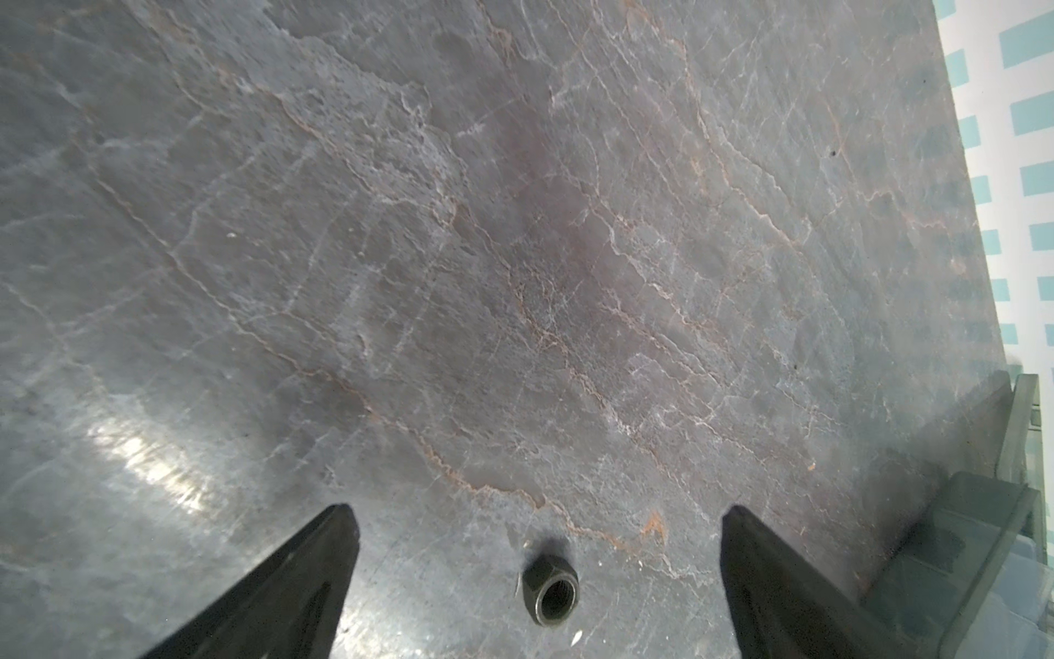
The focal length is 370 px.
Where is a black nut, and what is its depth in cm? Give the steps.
Pixel: (550, 580)
Opposite edges: (523, 590), (578, 590)
Apparent span = 578 - 523 = 55 px
True span ≈ 2.3 cm
Depth = focal length * true span / apparent span = 370 * 2.3 / 55 = 15.5 cm
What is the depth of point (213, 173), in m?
0.11
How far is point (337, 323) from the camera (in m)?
0.12
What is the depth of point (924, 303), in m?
0.32
